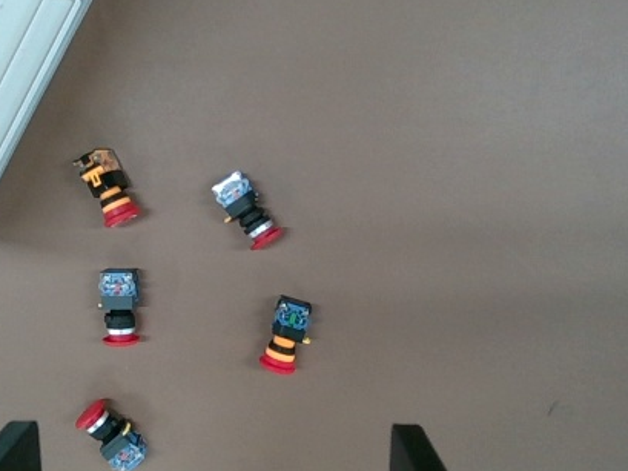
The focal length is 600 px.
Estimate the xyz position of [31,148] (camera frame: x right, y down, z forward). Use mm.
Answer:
(-293, -91, 588)

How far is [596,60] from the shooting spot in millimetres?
628

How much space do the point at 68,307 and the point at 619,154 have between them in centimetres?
59.8

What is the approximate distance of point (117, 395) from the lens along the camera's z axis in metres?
0.633

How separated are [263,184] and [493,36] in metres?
0.275

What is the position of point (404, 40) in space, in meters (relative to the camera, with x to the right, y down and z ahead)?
(0.089, -0.196, 0.607)

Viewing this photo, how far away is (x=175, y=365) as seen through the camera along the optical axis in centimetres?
63.4

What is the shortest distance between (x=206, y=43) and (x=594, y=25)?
0.389m

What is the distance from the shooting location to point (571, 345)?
668 mm

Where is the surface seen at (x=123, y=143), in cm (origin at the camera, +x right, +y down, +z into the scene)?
(-19.7, -9.5, 59.6)

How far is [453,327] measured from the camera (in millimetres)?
654

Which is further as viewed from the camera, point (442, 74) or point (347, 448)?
point (347, 448)

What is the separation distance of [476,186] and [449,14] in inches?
6.89

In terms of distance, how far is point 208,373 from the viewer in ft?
2.092

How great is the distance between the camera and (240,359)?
0.639 m

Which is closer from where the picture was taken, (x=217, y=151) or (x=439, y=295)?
(x=217, y=151)

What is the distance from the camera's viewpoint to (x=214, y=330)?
0.632 metres

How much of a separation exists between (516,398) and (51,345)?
0.509 meters

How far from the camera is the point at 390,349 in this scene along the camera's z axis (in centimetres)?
65.1

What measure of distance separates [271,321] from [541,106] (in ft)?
1.164

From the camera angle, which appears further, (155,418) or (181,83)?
(155,418)
